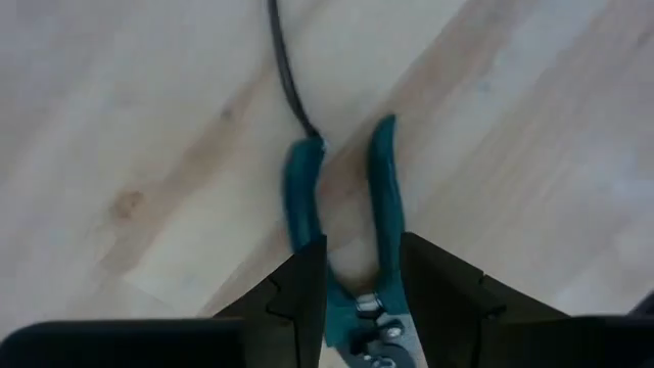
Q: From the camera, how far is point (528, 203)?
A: 16.1cm
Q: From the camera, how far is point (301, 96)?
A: 13.6cm
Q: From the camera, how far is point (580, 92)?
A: 15.0cm
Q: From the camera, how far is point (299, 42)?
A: 13.1cm
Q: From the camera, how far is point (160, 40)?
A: 12.5cm
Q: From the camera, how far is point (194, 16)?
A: 12.4cm
